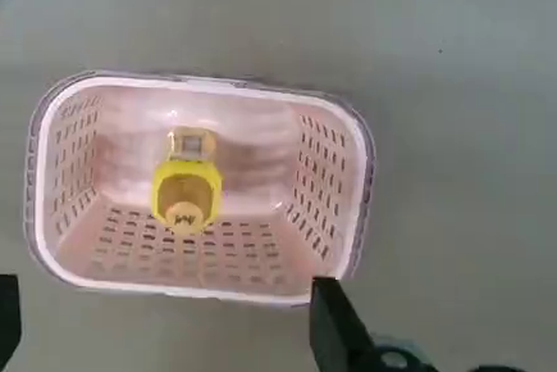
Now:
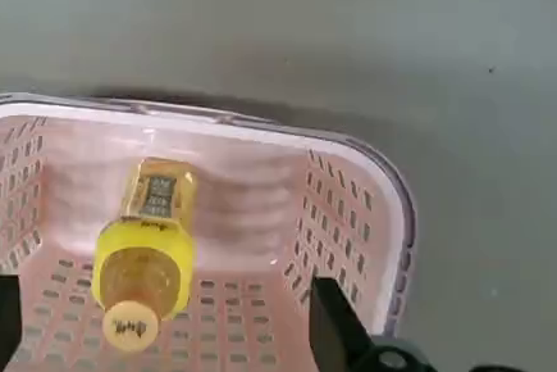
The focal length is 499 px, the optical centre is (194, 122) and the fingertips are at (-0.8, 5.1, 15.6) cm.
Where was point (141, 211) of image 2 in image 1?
[181, 153]
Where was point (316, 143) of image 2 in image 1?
[303, 98]
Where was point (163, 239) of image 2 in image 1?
[200, 168]
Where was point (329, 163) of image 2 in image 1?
[316, 120]
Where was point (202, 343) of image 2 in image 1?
[226, 258]
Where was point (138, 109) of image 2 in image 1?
[180, 79]
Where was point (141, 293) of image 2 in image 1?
[190, 197]
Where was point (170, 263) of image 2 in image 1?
[207, 184]
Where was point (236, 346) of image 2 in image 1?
[251, 260]
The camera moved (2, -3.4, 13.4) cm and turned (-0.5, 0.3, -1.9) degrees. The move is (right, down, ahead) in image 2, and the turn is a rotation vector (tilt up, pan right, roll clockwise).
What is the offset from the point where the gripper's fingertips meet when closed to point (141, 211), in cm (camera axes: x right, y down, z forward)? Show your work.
Same point in image 1: (181, 153)
Lens distortion: small
With the camera's turn undone = (181, 153) rotated by (0.5, -0.3, 1.9) degrees = (177, 148)
Parallax in y = 148 - 211 = -63 px
Pixels from centre = 148 - 122 = 26 px
Depth = (focal length * move down - pixels from centre * move ahead) / parallax = (499 * (-3.4) - 26 * 13.4) / (-63) = (-1696.6 - 348.4) / (-63) = -2045 / (-63) = 32.5 cm
Right of the camera = (x - centre x) * depth / focal length = (141 - 194) * 32.5 / 499 = -3.5 cm
Down from the camera = (y - centre y) * depth / focal length = (211 - 122) * 32.5 / 499 = 5.8 cm
From the fingertips = (right, down, depth) - fingertips = (-3.5, 5.8, 32.5) - (-0.8, 5.1, 15.6) = (-2.7, 0.7, 16.9) cm
Between the fingers? no
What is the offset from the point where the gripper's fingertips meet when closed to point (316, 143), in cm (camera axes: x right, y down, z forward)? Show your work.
Same point in image 1: (303, 98)
Lens distortion: small
With the camera's turn undone = (303, 98) rotated by (0.5, -0.3, 1.9) degrees = (301, 97)
Parallax in y = 97 - 143 = -46 px
Pixels from centre = 97 - 122 = -25 px
Depth = (focal length * move down - pixels from centre * move ahead) / parallax = (499 * (-3.4) - (-25) * 13.4) / (-46) = (-1696.6 - (-335)) / (-46) = -1361.6 / (-46) = 29.6 cm
Right of the camera = (x - centre x) * depth / focal length = (316 - 194) * 29.6 / 499 = 7.2 cm
Down from the camera = (y - centre y) * depth / focal length = (143 - 122) * 29.6 / 499 = 1.2 cm
From the fingertips = (right, down, depth) - fingertips = (7.2, 1.2, 29.6) - (-0.8, 5.1, 15.6) = (8.0, -3.9, 14.0) cm
Between the fingers? no
